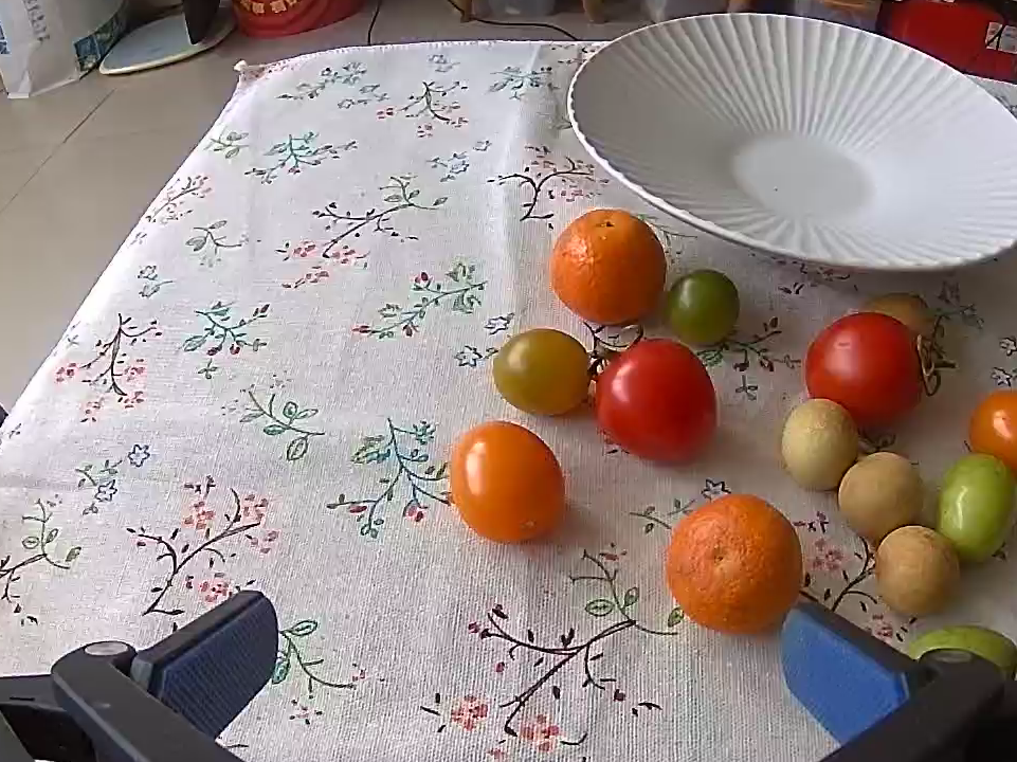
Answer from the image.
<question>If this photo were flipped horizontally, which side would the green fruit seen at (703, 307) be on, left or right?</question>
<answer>left</answer>
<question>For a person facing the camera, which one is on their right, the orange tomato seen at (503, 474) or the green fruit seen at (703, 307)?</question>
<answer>the orange tomato</answer>
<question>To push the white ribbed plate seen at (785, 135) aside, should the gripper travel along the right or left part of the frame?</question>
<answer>right</answer>
